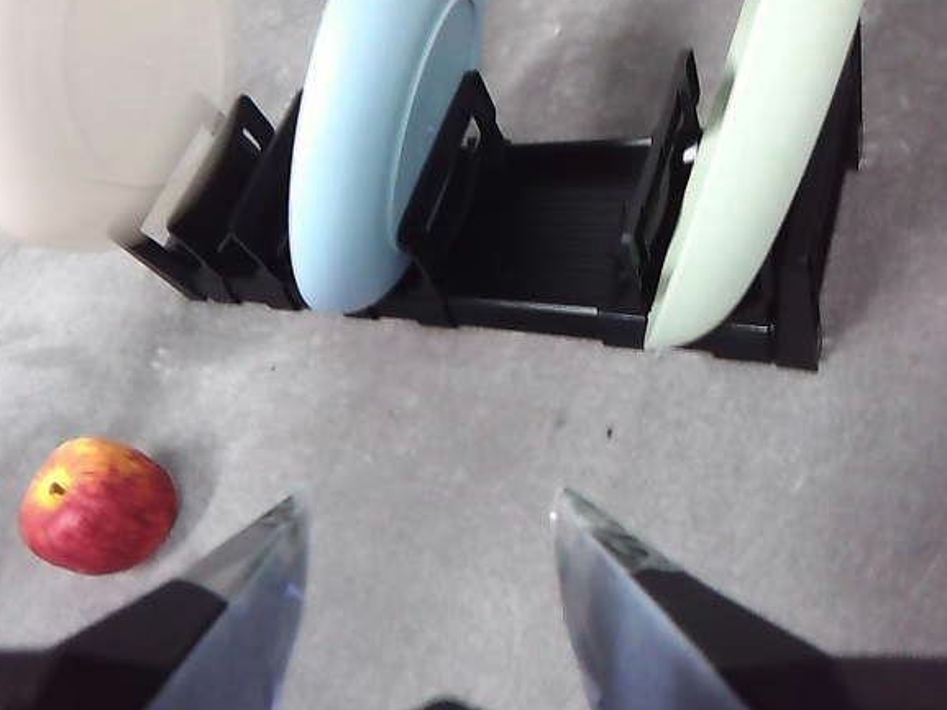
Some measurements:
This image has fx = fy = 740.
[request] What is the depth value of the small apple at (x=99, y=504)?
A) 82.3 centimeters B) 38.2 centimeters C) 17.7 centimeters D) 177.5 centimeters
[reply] B) 38.2 centimeters
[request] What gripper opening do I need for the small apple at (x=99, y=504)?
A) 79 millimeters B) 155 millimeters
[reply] A) 79 millimeters
